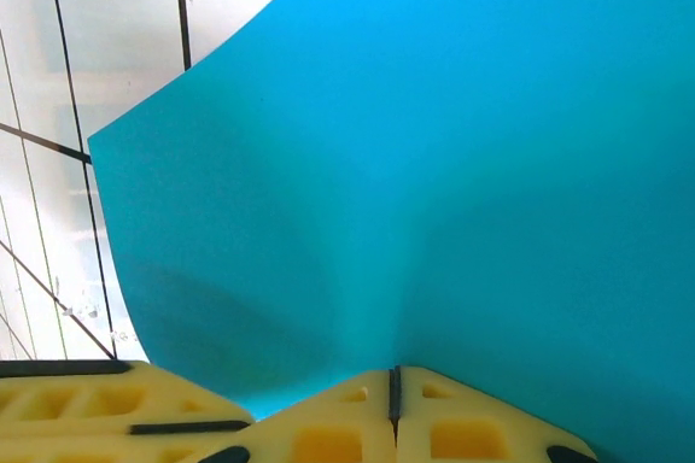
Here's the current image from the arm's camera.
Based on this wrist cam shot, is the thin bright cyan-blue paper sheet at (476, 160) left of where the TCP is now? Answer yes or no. no
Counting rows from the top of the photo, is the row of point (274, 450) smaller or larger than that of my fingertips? larger
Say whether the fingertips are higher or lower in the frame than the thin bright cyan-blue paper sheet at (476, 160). lower
